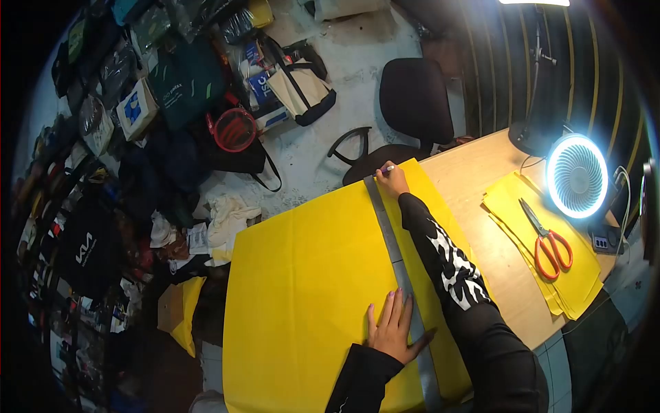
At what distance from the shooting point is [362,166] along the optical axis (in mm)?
1214

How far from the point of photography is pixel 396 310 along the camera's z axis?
1.178ft

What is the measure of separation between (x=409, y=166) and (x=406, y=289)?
36.0cm

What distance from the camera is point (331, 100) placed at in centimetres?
99.1

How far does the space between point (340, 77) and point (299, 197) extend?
893 mm

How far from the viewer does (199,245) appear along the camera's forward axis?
1.36 meters

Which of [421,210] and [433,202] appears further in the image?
[433,202]

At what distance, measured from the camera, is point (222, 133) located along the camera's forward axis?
0.86 metres

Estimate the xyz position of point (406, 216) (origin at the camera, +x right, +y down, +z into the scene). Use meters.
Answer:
(0.160, 0.010, 0.452)

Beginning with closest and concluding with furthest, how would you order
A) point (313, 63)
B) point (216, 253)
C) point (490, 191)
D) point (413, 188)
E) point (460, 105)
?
point (490, 191) < point (413, 188) < point (313, 63) < point (460, 105) < point (216, 253)

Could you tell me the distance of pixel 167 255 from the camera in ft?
4.19

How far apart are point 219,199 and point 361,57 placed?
4.160 feet

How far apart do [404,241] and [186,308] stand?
1357mm

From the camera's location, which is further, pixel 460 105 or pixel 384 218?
pixel 460 105

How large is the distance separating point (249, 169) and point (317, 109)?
54.9 centimetres

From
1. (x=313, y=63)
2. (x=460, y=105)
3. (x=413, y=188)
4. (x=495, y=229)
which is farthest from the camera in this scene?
(x=460, y=105)

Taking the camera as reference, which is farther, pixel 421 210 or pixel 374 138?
pixel 374 138

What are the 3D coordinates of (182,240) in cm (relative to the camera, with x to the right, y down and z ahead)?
(-121.7, 23.0, 135.7)

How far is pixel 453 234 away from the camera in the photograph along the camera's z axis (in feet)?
1.36

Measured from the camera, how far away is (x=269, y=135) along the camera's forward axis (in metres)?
1.13

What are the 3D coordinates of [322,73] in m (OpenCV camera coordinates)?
(-0.062, -0.691, 0.890)

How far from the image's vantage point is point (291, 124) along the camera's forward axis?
1103 mm

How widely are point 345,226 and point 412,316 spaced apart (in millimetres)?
327
